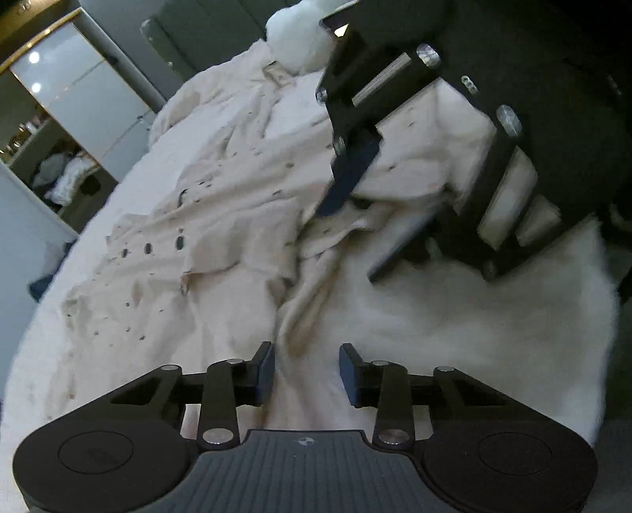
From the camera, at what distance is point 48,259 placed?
152.1 cm

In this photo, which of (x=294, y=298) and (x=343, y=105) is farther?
(x=294, y=298)

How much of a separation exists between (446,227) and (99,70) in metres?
2.432

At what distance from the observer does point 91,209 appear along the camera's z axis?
5.407 ft

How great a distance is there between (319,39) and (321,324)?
64.6 centimetres

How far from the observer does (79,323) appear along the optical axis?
36.2 cm

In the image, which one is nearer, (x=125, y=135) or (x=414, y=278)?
(x=414, y=278)

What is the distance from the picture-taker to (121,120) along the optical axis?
1.579 m

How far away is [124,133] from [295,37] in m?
1.733

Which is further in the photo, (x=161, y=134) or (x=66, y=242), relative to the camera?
(x=66, y=242)

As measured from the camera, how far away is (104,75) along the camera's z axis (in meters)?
1.367

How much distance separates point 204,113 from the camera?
2.948 feet

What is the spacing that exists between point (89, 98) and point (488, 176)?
7.658ft

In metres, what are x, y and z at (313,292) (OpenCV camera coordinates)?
(0.006, 0.008, 0.177)

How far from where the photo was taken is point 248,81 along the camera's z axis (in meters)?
0.812

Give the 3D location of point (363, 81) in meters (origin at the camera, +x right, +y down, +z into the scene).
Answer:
(0.025, -0.082, 0.103)

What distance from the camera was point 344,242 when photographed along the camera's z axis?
0.201 metres

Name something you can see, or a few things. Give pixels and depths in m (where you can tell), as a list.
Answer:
- white fluffy pillow [296, 35]: 0.502 m
- glossy wardrobe [79, 91]
- white fluffy bed cover [454, 336]
- dark headboard [205, 31]
- cream garment [221, 197]
